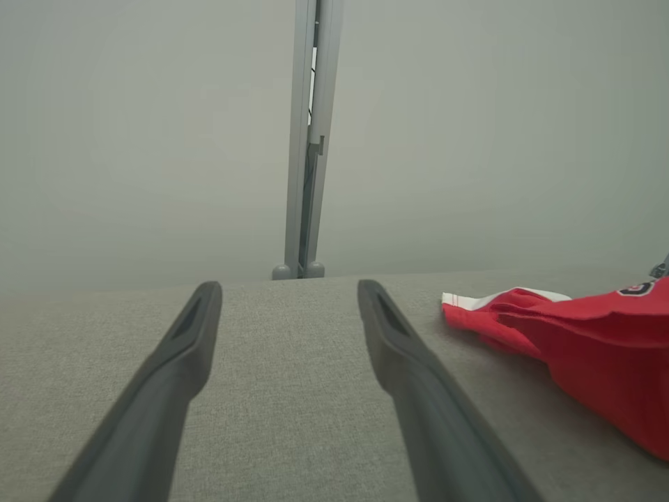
Of point <625, 356> and point <547, 326>, nearest the camera position is point <625, 356>.
The camera sees point <209, 140> at a depth of 580 millimeters.
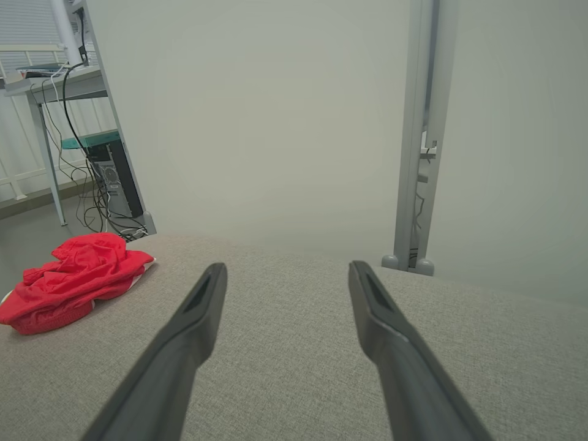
Of point <440, 120> and point <331, 397>, nearest the camera position is point <331, 397>.
The camera sees point <437, 319> at a depth of 325 millimeters.
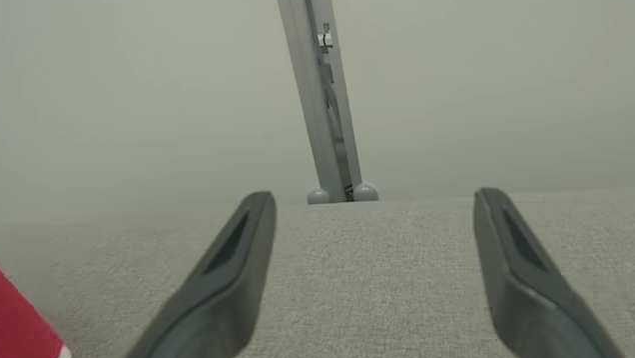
Of point <173, 202> and point <382, 351>, nearest the camera position is point <382, 351>.
The camera sees point <297, 268> at a depth of 396 millimeters.
